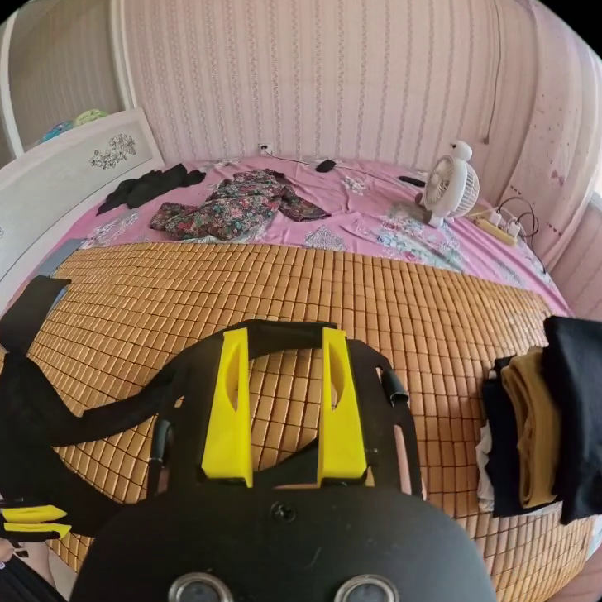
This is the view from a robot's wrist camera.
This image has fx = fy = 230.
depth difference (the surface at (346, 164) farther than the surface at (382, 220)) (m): 0.46
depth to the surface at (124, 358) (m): 0.35
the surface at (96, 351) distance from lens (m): 0.35
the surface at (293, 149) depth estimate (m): 1.32
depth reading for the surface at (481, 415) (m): 0.28
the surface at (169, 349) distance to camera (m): 0.36
